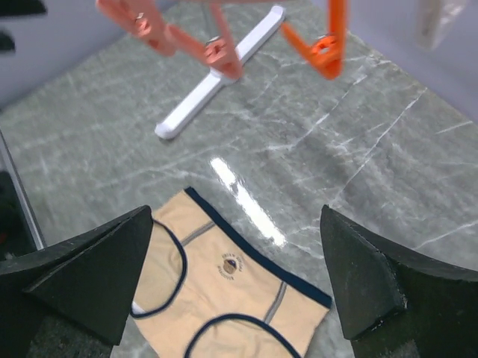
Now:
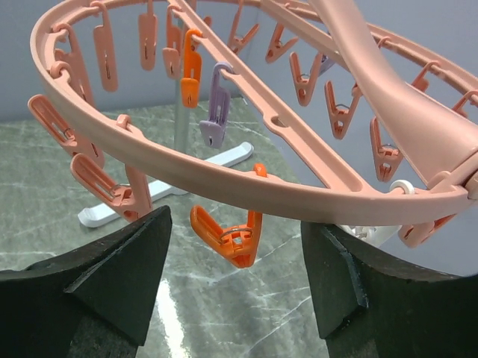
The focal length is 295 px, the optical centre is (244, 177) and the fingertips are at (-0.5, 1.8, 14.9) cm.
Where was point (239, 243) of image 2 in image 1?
[326, 51]
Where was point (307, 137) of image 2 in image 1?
out of view
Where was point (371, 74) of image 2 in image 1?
out of view
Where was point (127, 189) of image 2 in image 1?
[215, 44]
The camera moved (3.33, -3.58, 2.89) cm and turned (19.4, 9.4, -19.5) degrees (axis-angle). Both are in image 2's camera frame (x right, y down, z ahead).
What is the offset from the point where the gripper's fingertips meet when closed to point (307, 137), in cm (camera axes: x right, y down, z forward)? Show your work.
Match in image 1: out of view, so can't triangulate
Estimated depth ≈ 13.6 cm
Right of the camera = (x - centre x) · depth / focal length = (307 - 244) · 13.6 / 295 = 2.9 cm
Down from the camera = (y - centre y) · depth / focal length = (137 - 177) · 13.6 / 295 = -1.8 cm
From the fingertips = (right, down, depth) - fingertips = (2.9, -1.8, 13.6) - (-0.5, 1.8, 14.9) = (3.4, -3.6, -1.3) cm
Between the fingers? no
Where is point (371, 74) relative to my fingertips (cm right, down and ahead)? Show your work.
Match in image 1: out of view, so can't triangulate
Estimated depth ≈ 14.6 cm
Right of the camera = (x - centre x) · depth / focal length = (371 - 244) · 14.6 / 295 = 6.3 cm
Down from the camera = (y - centre y) · depth / focal length = (74 - 177) · 14.6 / 295 = -5.1 cm
From the fingertips = (right, down, depth) - fingertips = (6.3, -5.1, 14.6) - (-0.5, 1.8, 14.9) = (6.8, -6.9, -0.3) cm
Between the fingers? no
